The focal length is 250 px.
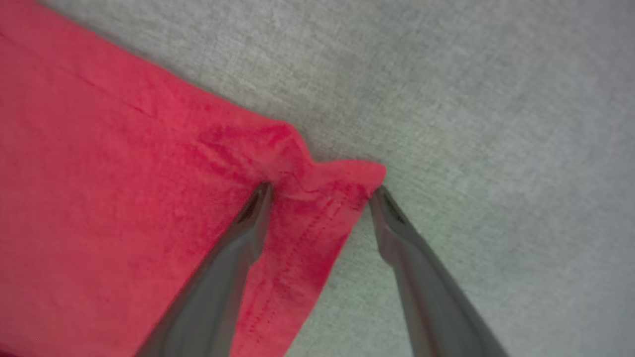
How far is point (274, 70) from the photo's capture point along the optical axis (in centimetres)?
8.9

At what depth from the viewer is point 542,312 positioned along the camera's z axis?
11.5cm

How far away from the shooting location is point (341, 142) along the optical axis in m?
0.097
